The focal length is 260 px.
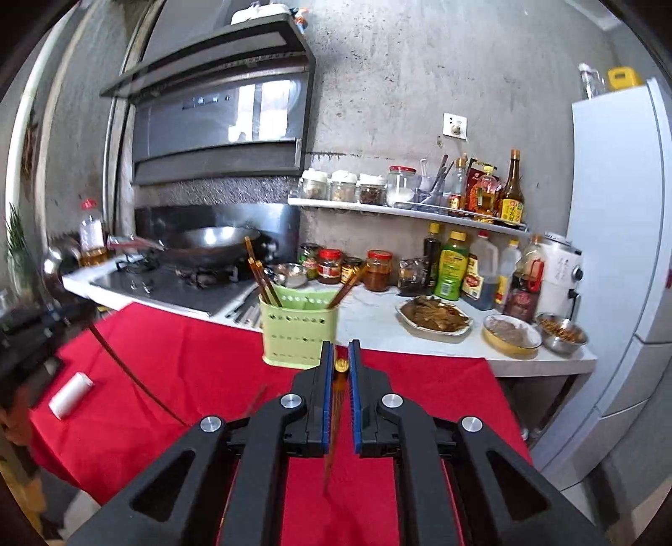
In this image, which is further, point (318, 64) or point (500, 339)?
point (318, 64)

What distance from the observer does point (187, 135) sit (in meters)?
0.785

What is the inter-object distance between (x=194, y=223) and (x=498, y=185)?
119.5 cm

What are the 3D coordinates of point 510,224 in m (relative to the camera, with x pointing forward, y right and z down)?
(0.693, 0.559, -0.202)

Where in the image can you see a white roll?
(71, 395)

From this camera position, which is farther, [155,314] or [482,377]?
[155,314]

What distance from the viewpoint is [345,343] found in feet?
1.889

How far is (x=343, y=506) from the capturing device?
0.227m

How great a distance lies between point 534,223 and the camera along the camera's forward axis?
0.778 m

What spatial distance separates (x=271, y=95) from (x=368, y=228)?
60.5 cm

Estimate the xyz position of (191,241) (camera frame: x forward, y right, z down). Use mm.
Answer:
(860, -561, -173)

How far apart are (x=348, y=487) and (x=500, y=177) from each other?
0.995 metres

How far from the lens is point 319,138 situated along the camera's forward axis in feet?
2.635

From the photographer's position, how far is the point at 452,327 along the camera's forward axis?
624mm

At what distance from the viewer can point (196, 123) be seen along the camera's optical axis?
0.762m

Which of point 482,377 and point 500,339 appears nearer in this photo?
point 482,377

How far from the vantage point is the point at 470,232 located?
0.809m

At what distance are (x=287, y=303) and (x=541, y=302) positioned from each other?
0.774m
